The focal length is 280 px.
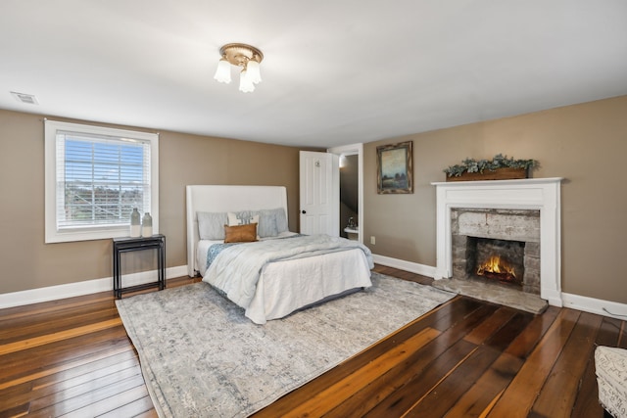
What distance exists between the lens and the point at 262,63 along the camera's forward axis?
6.79 feet

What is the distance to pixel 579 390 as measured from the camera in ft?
5.84

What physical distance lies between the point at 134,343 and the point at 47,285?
6.44 feet

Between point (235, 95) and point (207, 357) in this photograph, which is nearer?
point (207, 357)

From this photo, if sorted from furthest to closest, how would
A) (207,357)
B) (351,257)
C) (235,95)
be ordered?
1. (351,257)
2. (235,95)
3. (207,357)

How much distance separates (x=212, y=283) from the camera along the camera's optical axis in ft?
11.1

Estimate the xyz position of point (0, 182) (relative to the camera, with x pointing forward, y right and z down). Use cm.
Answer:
(309, -346, -29)

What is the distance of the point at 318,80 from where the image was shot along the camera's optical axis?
2373 millimetres

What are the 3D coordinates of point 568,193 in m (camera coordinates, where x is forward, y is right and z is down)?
(3.08, 2.81, -0.17)

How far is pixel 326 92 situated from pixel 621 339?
11.0 feet

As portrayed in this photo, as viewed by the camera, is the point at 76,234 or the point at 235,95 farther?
the point at 76,234

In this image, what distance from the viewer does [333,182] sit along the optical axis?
5.66 metres

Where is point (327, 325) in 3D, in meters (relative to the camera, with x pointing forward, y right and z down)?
(2.65, 0.13, 1.11)

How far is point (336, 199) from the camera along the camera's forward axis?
570cm

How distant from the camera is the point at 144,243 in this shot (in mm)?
3641

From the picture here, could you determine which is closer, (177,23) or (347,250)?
(177,23)

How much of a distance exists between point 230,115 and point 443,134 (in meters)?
2.97

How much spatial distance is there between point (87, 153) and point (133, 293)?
1895mm

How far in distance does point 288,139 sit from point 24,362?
13.1 ft

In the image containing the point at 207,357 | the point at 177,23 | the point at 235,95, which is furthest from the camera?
the point at 235,95

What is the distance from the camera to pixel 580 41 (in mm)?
1770

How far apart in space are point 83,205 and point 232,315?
2.50 metres

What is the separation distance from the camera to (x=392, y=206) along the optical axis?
4770 mm
